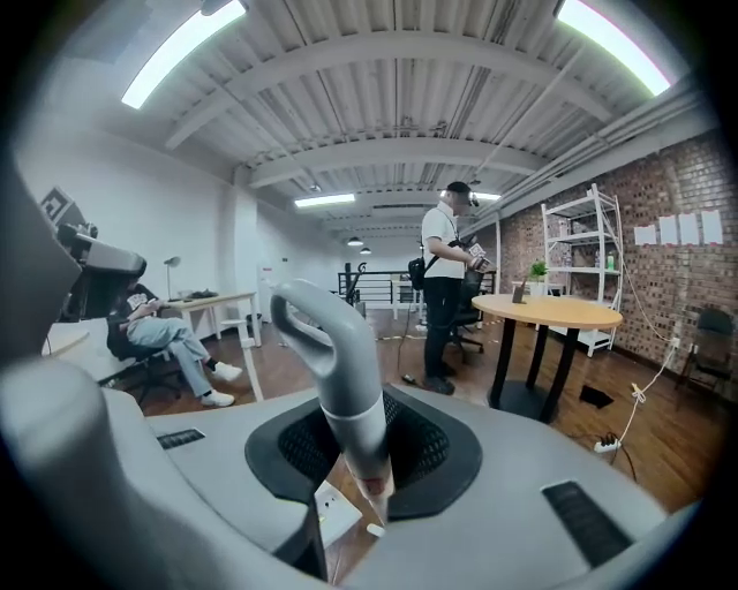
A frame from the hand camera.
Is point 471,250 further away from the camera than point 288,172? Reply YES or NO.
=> NO
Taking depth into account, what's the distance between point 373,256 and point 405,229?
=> approximately 1.45m
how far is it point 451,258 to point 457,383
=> approximately 1.17m
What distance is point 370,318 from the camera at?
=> approximately 4.05m
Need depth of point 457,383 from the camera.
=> approximately 1.45m
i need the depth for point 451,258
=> approximately 1.12m
